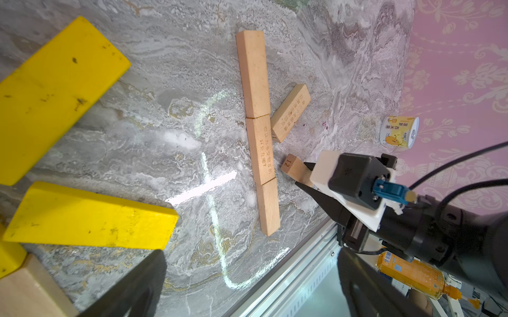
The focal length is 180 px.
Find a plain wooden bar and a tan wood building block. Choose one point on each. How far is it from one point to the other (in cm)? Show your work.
Plain wooden bar: at (267, 189), depth ≈ 22.0 cm
Tan wood building block: at (284, 118), depth ≈ 21.5 cm
Difference across the image ≈ 8.4 cm
Depth difference = 22.0 - 21.5 = 0.5 cm
Total distance = √(difference across the image² + depth difference²) = √(8.4² + 0.5²) = 8.4 cm
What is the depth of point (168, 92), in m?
0.145
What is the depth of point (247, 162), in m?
0.211
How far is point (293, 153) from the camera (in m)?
0.262
